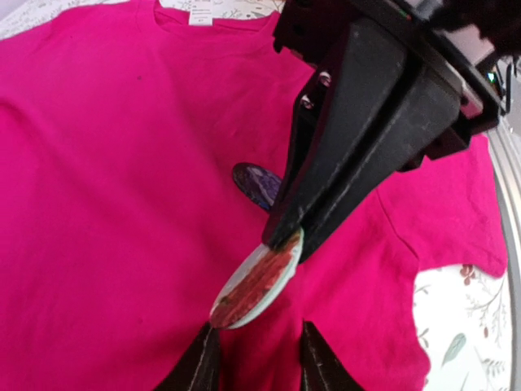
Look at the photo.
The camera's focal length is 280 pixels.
1. Is the white label @ (201, 12) farther from the gripper's fingertips than 22 centimetres, taking the shortest straight path? Answer yes or no.
yes
2. Which way does the brooch @ (256, 281) need to move relative to the camera to reach the white label @ (201, 12), farther or closer?
farther
3. Relative to the brooch @ (256, 281), is the white label @ (201, 12) up or down in the image?
up
